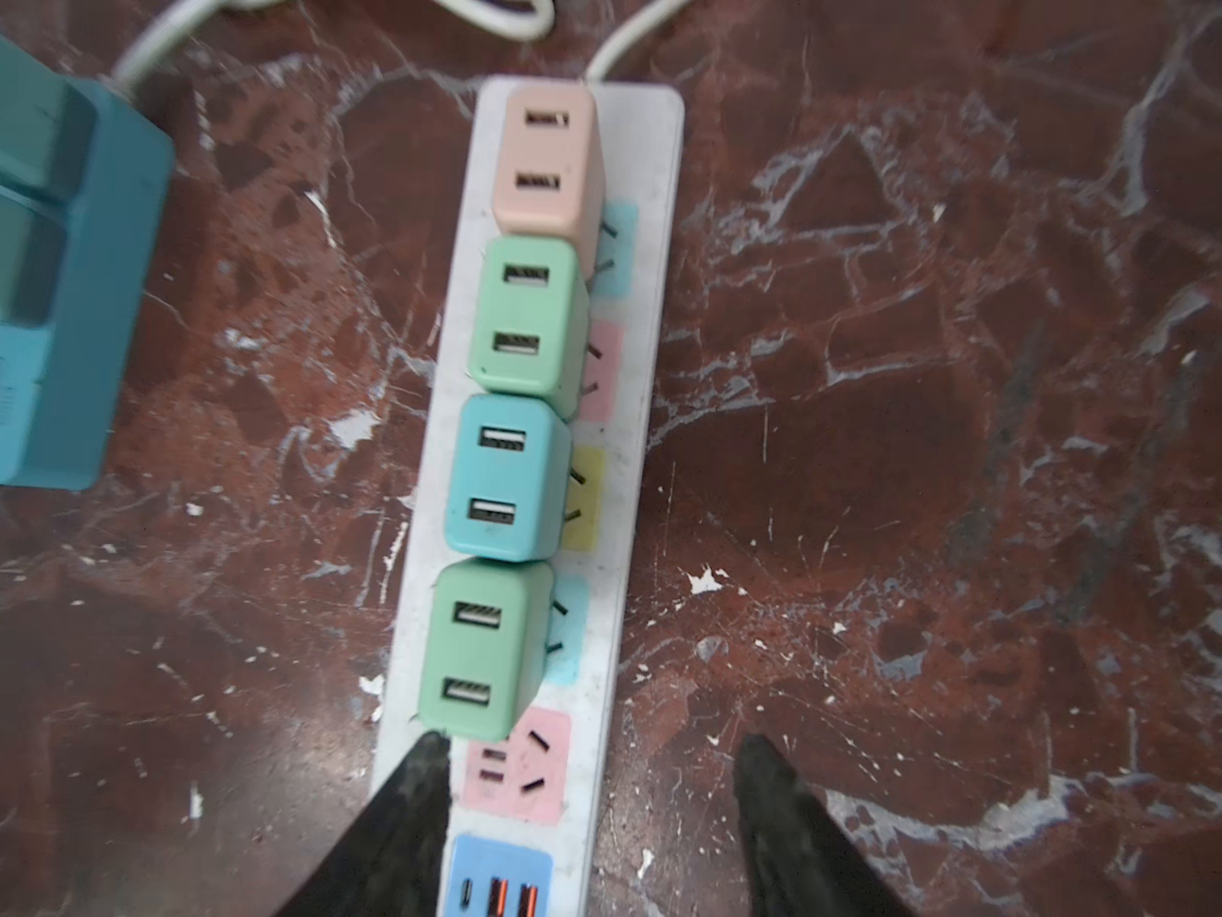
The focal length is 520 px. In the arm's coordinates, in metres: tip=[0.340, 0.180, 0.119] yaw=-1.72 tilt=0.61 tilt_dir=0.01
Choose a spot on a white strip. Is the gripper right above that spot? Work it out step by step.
White strip: pixel (626, 476)
Spot straight below the gripper: (606, 655)
Gap right in the image ≈ 0.008 m
Gap up in the image ≈ 0.056 m
Image right, in the arm's axes = (cos(yaw), sin(yaw)) = (cos(-1.72), sin(-1.72)) = (-0.149, -0.989)
Image up, in the arm's axes = (-sin(yaw), cos(yaw)) = (0.989, -0.149)
Move = gap right × image right + gap up × image up = 0.008 × (-0.149, -0.989) + 0.056 × (0.989, -0.149) = (0.054, -0.016) m
Target = tip + move = (0.340, 0.180) + (0.054, -0.016) = (0.394, 0.164) m
Distance to move = √(0.054² + (-0.016)²) = 0.056 m
Lined up (within 0.02 m)? 0.056 ≥ 0.02, so no
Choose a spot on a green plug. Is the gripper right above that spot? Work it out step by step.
Green plug: pixel (487, 646)
Spot straight below the gripper: (606, 655)
Gap right in the image ≈ -0.027 m
Gap up in the image ≈ 0.011 m
Image right, in the arm's axes = (cos(yaw), sin(yaw)) = (cos(-1.72), sin(-1.72)) = (-0.149, -0.989)
Image up, in the arm's axes = (-sin(yaw), cos(yaw)) = (0.989, -0.149)
Move = gap right × image right + gap up × image up = -0.027 × (-0.149, -0.989) + 0.011 × (0.989, -0.149) = (0.015, 0.025) m
Target = tip + move = (0.340, 0.180) + (0.015, 0.025) = (0.355, 0.205) m
Distance to move = √(0.015² + 0.025²) = 0.029 m
Lined up (within 0.02 m)? 0.029 ≥ 0.02, so no
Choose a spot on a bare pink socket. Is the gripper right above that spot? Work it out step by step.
Bare pink socket: pixel (518, 766)
Spot straight below the gripper: (606, 655)
Gap right in the image ≈ -0.029 m
Gap up in the image ≈ -0.035 m
Image right, in the arm's axes = (cos(yaw), sin(yaw)) = (cos(-1.72), sin(-1.72)) = (-0.149, -0.989)
Image up, in the arm's axes = (-sin(yaw), cos(yaw)) = (0.989, -0.149)
Move = gap right × image right + gap up × image up = -0.029 × (-0.149, -0.989) + (-0.035) × (0.989, -0.149) = (-0.030, 0.034) m
Target = tip + move = (0.340, 0.180) + (-0.030, 0.034) = (0.310, 0.214) m
Distance to move = √((-0.030)² + 0.034²) = 0.045 m
Lined up (within 0.02 m)? 0.045 ≥ 0.02, so no
